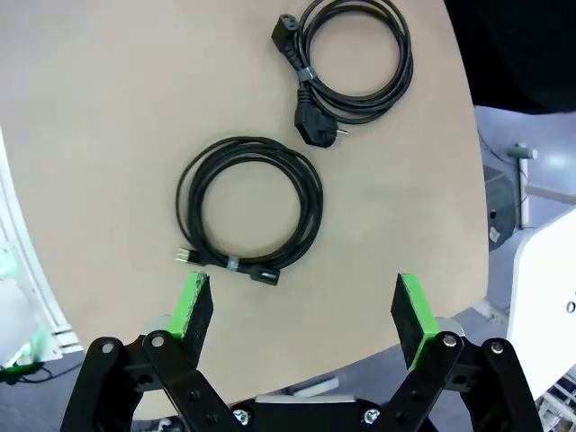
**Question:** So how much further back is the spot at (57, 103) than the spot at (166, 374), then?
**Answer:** 19.9 cm

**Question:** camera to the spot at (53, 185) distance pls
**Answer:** 29.9 cm

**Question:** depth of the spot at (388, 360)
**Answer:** 156.8 cm

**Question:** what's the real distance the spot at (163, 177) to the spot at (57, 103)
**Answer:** 15.9 cm

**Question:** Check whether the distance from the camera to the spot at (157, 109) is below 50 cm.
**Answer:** yes

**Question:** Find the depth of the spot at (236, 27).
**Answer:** 30.5 cm

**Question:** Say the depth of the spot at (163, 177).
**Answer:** 32.6 cm

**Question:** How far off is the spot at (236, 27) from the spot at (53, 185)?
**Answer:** 27.0 cm

